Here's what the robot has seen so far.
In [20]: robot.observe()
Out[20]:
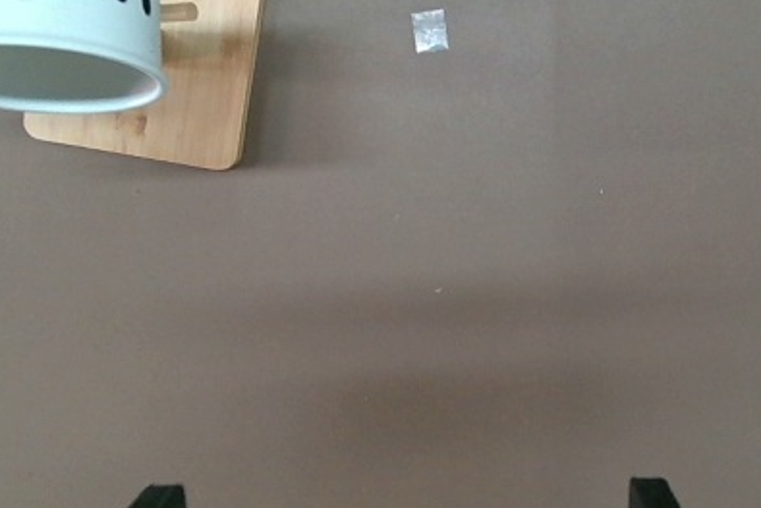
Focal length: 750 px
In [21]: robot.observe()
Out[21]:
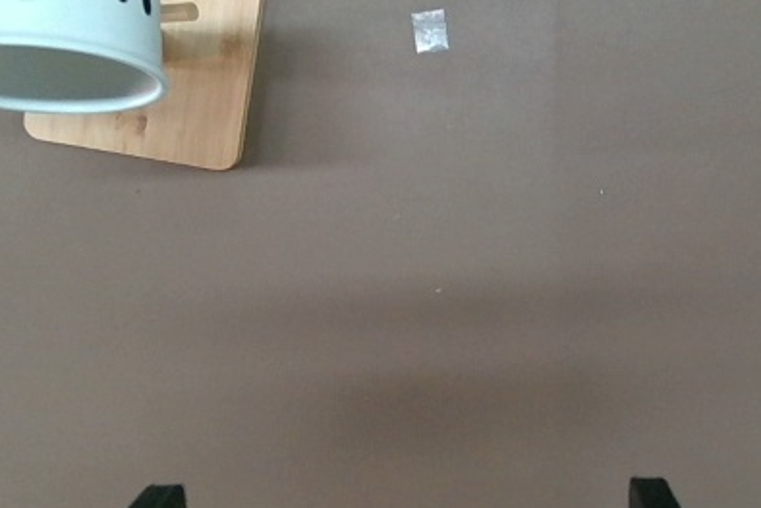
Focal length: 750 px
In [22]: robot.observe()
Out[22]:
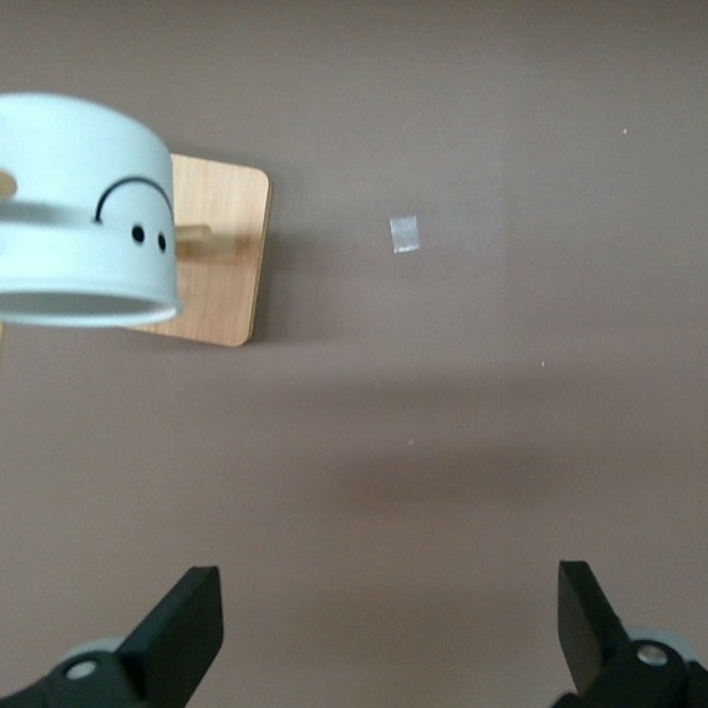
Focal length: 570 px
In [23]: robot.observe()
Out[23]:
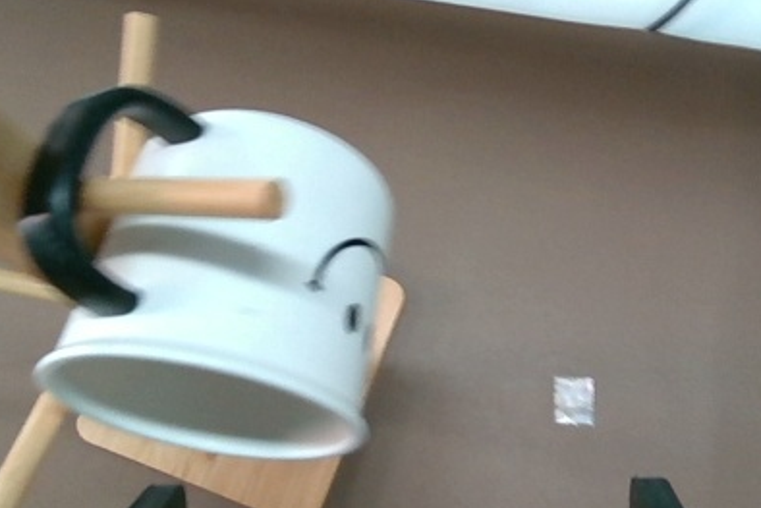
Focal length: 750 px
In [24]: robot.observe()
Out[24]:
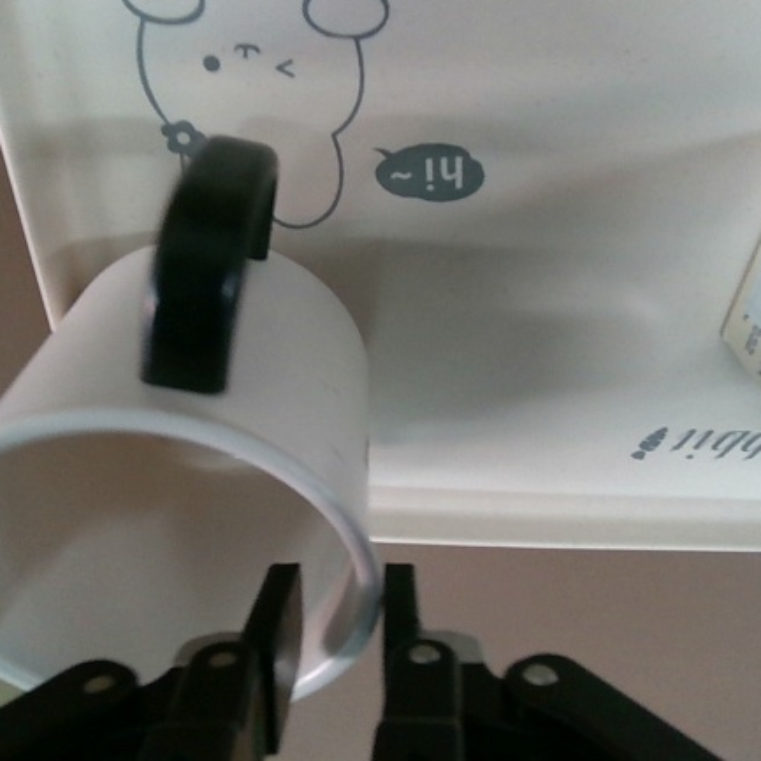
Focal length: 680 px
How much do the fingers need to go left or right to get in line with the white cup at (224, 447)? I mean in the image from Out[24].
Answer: 2.0 cm left
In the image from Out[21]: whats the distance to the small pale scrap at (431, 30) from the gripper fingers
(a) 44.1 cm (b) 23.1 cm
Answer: a
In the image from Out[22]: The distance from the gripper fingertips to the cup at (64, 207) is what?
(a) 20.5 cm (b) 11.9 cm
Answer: a
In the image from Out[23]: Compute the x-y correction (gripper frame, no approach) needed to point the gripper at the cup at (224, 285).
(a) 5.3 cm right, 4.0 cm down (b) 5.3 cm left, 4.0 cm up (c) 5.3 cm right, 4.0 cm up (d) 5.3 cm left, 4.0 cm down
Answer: b
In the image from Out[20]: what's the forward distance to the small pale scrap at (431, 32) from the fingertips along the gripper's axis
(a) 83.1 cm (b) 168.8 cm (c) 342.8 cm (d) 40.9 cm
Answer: d
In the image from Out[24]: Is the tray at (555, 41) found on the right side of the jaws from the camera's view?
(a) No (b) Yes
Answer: b
